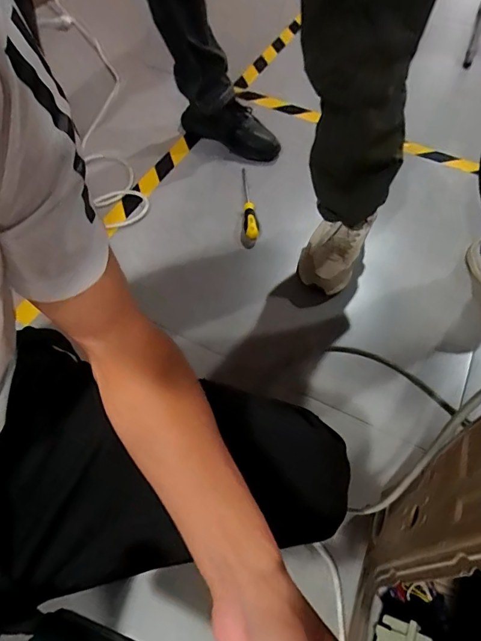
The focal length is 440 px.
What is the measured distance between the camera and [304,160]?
107.3 cm

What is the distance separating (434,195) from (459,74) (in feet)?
1.90

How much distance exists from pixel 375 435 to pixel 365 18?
604 millimetres

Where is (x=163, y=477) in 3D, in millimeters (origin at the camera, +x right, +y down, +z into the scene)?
(-56, 113, 316)

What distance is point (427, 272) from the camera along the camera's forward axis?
36.74 inches

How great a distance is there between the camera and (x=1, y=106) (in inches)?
7.74

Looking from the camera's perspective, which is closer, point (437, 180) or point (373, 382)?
point (373, 382)

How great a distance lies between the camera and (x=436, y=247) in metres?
0.95

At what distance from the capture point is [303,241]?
95.8 cm

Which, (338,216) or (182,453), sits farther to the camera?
(338,216)

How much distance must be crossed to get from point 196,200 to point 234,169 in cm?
14.7

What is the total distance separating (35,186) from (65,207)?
22 mm

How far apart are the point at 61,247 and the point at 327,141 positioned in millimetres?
559

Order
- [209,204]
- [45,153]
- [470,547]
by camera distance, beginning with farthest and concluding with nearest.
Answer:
[209,204] > [470,547] > [45,153]

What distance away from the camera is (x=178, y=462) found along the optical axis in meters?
0.31

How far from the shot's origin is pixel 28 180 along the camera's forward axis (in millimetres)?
224

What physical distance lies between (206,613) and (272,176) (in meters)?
0.89

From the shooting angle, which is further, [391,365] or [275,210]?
[275,210]

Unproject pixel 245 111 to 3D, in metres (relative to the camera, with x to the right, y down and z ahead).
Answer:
(0.011, -0.516, 1.085)

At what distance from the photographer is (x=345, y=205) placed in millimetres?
817

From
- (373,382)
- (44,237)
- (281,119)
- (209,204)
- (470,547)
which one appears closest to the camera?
(44,237)

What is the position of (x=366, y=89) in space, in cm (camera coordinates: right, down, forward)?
(16.7, -30.7, 58.3)

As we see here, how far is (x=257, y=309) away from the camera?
88.5cm
